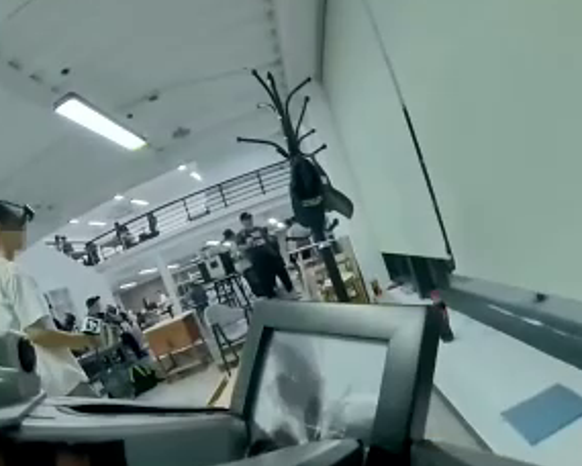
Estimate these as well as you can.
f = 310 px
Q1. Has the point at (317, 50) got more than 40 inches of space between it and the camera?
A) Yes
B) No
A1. A) Yes

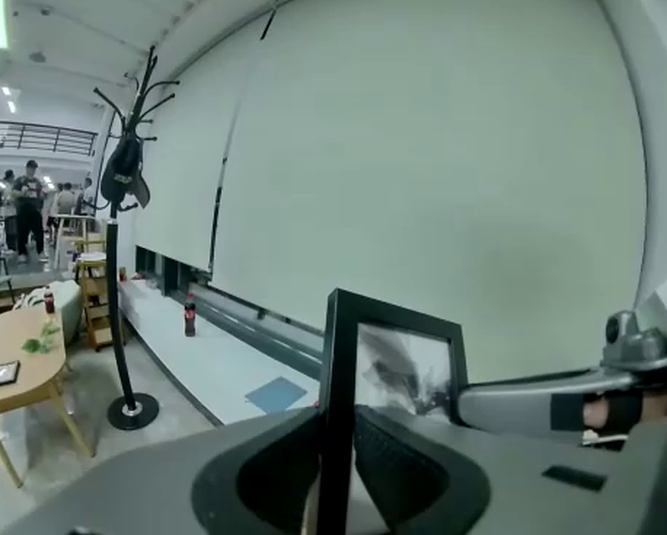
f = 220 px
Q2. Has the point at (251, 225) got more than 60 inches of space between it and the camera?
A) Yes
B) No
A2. B) No

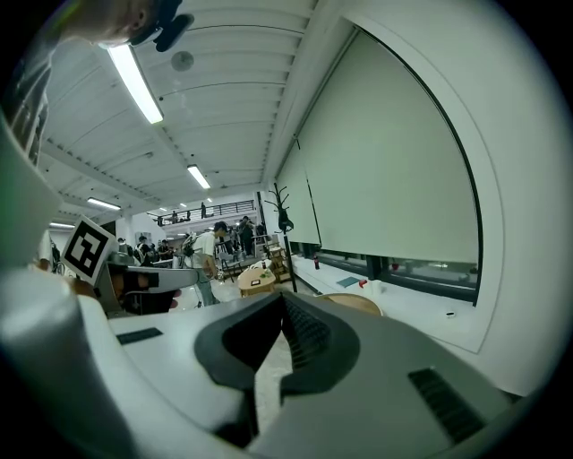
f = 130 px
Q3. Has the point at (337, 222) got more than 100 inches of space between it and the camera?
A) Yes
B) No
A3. B) No

